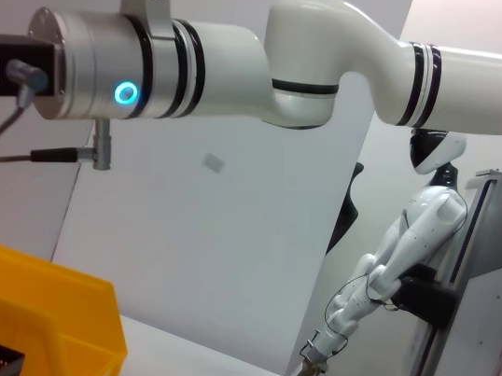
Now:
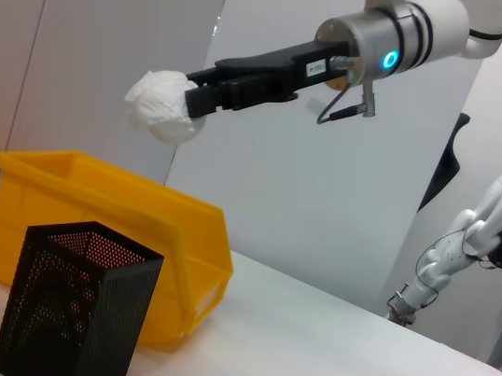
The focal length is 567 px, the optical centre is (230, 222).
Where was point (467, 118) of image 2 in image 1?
[362, 166]
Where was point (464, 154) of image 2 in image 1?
[361, 200]
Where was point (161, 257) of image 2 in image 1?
[22, 356]
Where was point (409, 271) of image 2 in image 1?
[319, 317]
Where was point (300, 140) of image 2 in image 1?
[200, 198]
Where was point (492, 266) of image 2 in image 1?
[395, 308]
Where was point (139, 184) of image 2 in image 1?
[12, 259]
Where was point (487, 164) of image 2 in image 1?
[383, 209]
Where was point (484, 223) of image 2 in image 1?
[385, 267]
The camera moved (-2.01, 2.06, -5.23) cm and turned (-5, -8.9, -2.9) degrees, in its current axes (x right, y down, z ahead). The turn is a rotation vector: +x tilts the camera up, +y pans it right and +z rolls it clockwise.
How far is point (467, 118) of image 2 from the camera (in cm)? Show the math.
In image 1: (362, 166)
Lens distortion: small
With the camera's turn undone = (362, 166) rotated by (5, 8.9, 2.9) degrees = (466, 121)
Shift in y = 121 − 118 = 3 px, too small to triangulate
Depth ≈ 235.1 cm
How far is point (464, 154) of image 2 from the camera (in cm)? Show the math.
In image 1: (361, 200)
Lens distortion: small
With the camera's turn undone = (361, 200) rotated by (5, 8.9, 2.9) degrees = (462, 157)
Shift in y = 157 − 154 = 3 px, too small to triangulate
Depth ≈ 245.4 cm
